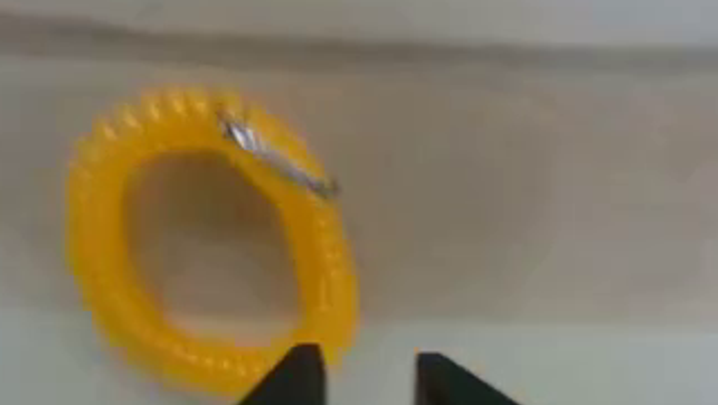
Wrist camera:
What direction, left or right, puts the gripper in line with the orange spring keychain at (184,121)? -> left
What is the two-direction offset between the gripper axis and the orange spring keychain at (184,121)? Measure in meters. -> left 0.037 and up 0.030
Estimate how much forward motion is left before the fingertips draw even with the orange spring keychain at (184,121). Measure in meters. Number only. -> 0.052
